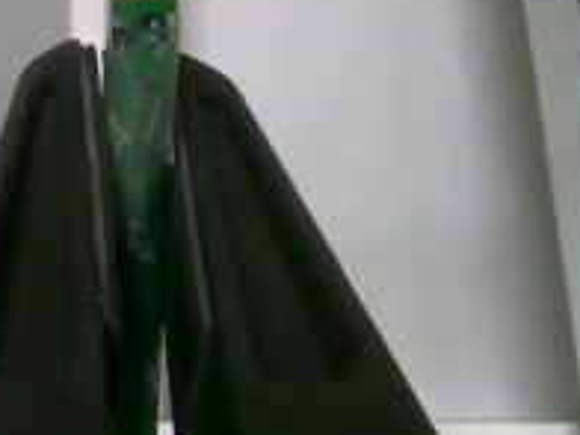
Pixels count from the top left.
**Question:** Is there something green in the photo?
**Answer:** Yes, there is.

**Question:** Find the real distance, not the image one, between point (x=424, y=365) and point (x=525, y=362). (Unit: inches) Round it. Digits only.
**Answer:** 2

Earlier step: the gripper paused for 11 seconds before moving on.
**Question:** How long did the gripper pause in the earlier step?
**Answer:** The gripper paused for 11 seconds.

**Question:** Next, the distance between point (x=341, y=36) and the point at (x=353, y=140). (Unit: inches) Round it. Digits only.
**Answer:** 3

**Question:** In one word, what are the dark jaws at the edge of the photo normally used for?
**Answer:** Gripping

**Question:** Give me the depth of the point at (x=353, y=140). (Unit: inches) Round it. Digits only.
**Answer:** 23

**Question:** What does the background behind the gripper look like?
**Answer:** It is a plain, pale grey-white surface with lighter edges.

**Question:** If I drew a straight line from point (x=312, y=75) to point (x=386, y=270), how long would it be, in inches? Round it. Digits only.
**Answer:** 5

